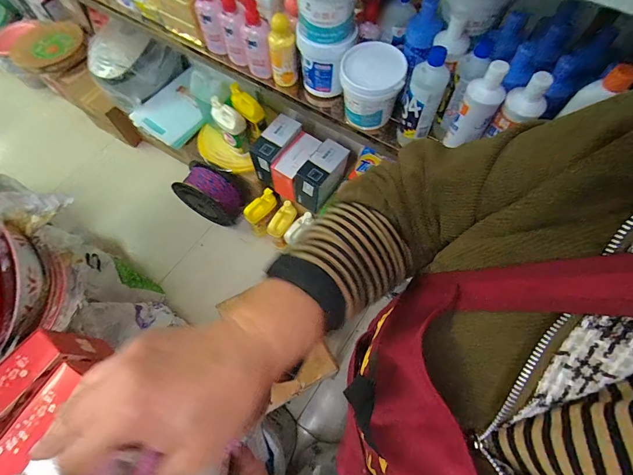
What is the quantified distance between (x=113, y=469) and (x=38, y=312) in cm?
75.5

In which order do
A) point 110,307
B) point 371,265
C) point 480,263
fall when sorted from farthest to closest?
1. point 110,307
2. point 371,265
3. point 480,263

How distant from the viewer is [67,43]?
1631 millimetres

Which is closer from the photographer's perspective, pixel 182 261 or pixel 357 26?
pixel 357 26

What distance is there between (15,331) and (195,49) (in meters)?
0.777

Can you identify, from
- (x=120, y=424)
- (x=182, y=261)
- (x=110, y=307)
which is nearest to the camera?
(x=120, y=424)

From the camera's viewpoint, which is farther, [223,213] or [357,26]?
[223,213]

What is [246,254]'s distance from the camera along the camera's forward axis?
4.891 feet

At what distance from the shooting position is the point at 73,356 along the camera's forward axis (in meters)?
0.687

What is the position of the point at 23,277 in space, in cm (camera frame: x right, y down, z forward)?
(-62.0, 8.6, 71.0)

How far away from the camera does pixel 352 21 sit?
2.219 ft

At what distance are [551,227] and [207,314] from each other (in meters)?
1.493

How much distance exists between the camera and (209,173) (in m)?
1.310

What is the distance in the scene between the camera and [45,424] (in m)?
0.606

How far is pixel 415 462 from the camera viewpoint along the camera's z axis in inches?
8.96

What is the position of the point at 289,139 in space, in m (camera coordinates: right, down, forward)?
(-0.096, -0.349, 1.194)

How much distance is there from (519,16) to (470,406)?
0.634 meters

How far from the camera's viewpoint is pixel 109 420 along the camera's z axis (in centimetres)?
18.2

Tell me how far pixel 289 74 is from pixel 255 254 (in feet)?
2.859

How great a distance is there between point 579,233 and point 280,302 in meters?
0.184

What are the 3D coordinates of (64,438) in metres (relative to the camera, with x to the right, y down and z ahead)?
(-0.153, 0.122, 0.204)

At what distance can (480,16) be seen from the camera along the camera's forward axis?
0.588 meters

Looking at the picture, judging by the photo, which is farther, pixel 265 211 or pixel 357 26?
pixel 265 211
